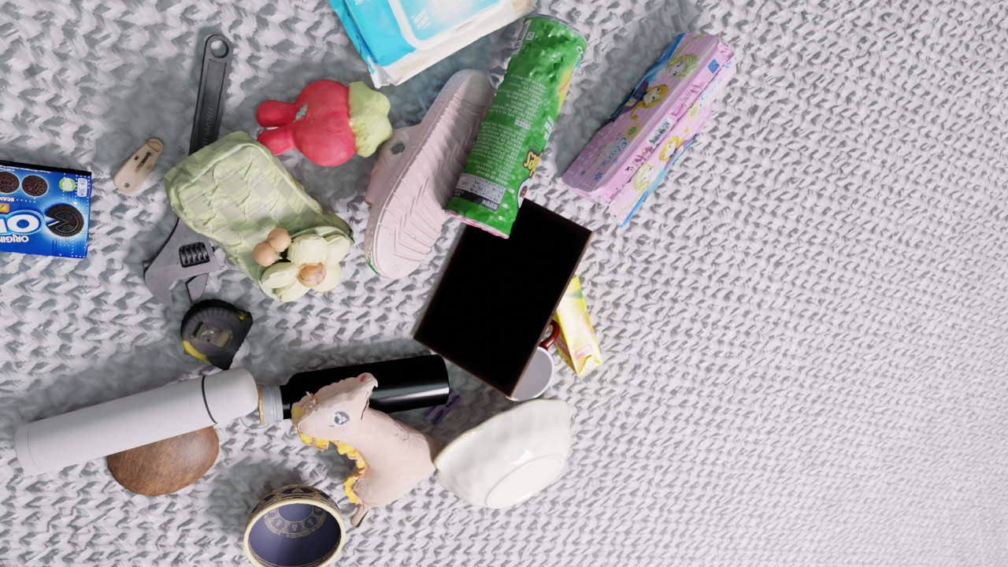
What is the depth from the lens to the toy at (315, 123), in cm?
71.3
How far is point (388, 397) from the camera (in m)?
0.793
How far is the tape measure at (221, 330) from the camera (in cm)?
75.5
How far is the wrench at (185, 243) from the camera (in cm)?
70.7
